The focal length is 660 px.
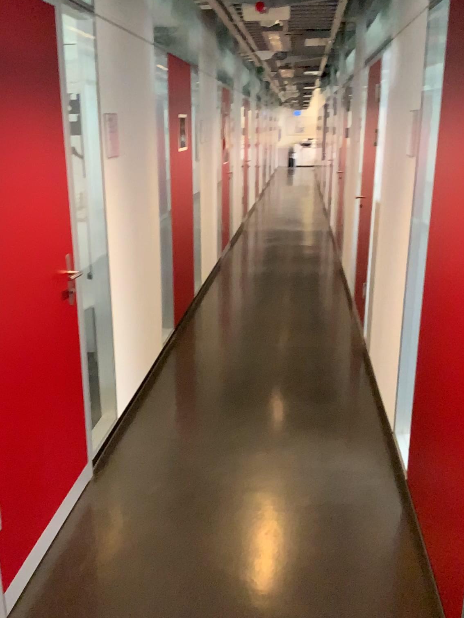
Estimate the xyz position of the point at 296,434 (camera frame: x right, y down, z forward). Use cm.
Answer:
(36, 70, 364)

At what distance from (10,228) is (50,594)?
1333 mm

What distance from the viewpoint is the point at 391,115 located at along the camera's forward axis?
11.2 ft

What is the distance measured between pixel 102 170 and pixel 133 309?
3.09ft

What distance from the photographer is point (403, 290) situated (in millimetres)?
3214

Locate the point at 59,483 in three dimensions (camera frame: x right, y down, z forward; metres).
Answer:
(-0.74, 0.75, 2.77)

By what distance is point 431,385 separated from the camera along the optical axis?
2.21 metres

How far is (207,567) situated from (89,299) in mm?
1341

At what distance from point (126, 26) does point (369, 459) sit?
2.69 m

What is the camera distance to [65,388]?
2841 mm

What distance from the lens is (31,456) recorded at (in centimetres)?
245

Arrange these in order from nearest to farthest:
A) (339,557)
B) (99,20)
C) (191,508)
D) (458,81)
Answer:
1. (458,81)
2. (339,557)
3. (191,508)
4. (99,20)

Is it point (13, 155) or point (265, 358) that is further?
point (265, 358)

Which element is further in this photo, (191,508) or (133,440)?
(133,440)

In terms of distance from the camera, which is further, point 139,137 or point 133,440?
point 139,137

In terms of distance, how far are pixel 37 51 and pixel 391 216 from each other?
1964mm

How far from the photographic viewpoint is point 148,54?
3937mm

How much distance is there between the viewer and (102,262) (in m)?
3.19

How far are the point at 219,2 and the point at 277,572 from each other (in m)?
2.97

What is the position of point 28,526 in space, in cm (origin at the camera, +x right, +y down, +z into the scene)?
(-77, 83, 245)

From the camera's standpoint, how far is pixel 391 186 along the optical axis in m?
3.51

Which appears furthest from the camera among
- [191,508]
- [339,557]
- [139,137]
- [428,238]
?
[139,137]

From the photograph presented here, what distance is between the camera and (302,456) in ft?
11.1
